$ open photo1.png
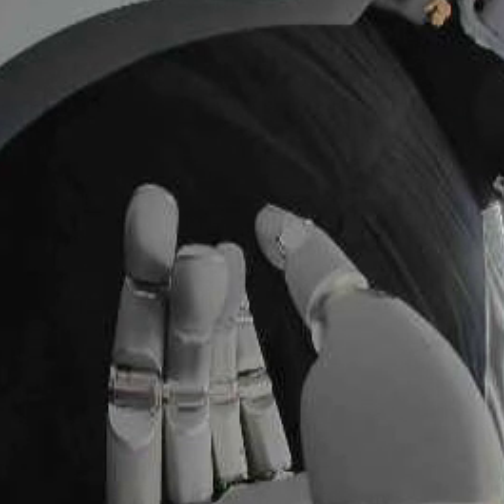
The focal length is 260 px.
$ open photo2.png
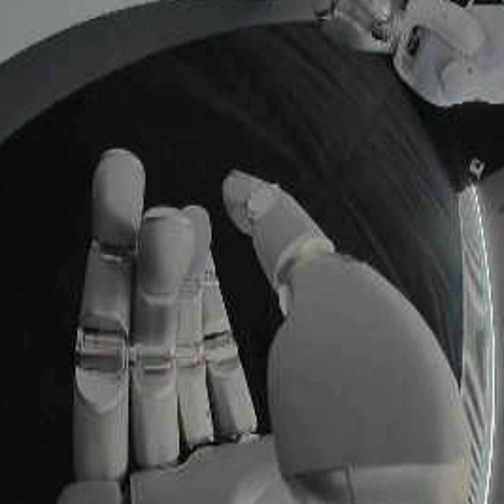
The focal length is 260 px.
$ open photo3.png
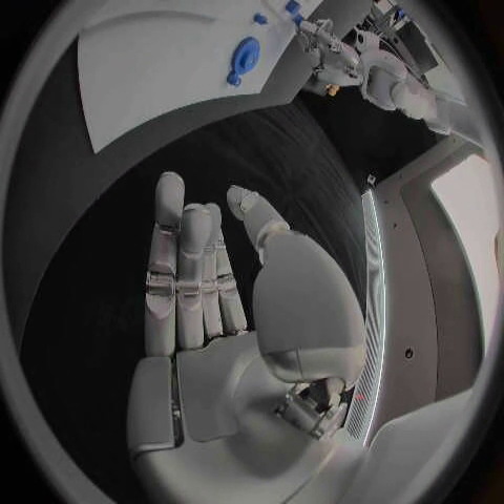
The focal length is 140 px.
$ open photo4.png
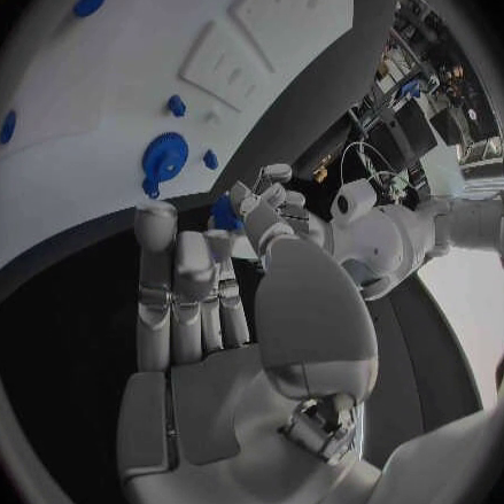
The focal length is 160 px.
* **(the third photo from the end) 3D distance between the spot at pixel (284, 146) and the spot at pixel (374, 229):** 53 cm
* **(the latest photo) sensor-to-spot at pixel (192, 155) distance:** 20 cm
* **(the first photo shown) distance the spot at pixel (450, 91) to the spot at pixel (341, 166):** 191 cm
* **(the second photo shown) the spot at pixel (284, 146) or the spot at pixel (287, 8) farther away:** The spot at pixel (284, 146)
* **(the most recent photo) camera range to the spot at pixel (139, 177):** 16 cm
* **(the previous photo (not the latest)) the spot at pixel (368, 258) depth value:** 159 cm
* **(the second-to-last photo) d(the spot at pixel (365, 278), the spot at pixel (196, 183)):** 203 cm
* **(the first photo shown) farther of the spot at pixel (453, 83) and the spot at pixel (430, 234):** The spot at pixel (453, 83)
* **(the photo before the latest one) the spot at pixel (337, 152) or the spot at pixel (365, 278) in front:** The spot at pixel (365, 278)
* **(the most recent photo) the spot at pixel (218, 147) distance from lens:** 23 cm
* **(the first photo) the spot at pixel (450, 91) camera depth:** 183 cm
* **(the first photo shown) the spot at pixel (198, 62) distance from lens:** 82 cm
